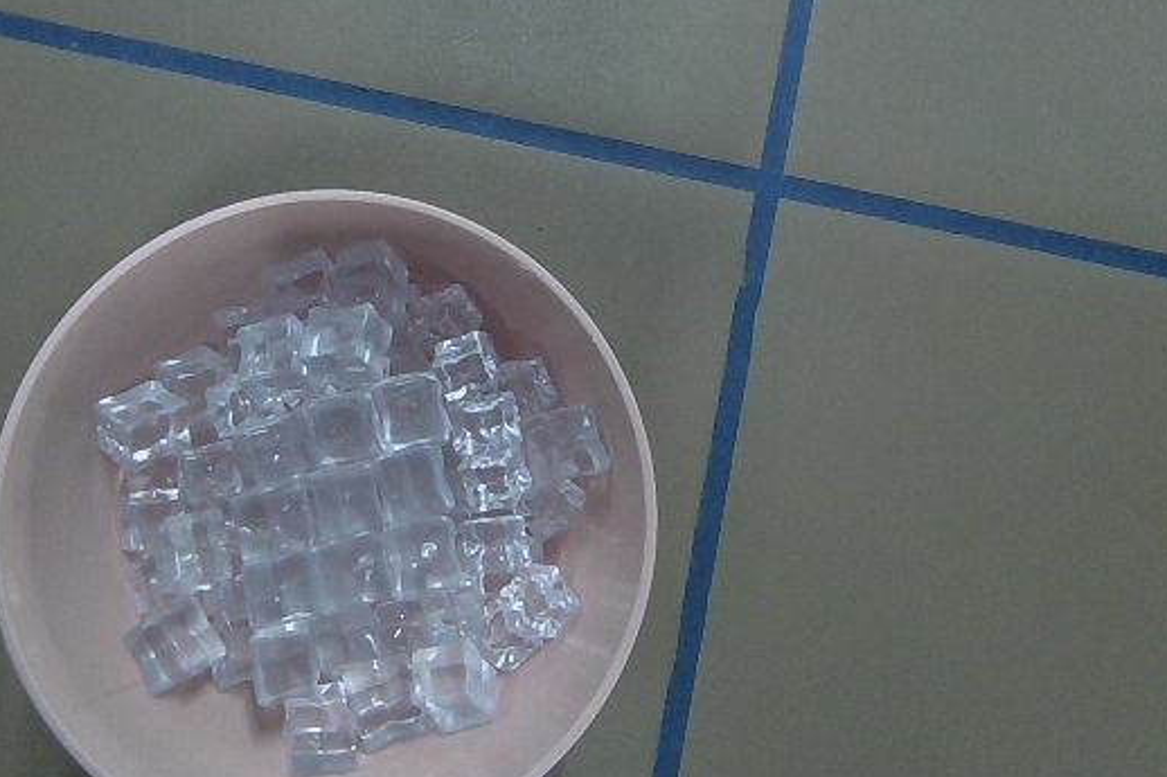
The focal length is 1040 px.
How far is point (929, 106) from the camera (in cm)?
43.9
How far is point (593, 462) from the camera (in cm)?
35.3
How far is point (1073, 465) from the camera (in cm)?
42.7
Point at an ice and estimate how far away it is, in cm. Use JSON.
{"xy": [458, 692], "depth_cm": 35.8}
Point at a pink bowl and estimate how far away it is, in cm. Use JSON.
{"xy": [192, 760], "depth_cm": 33.9}
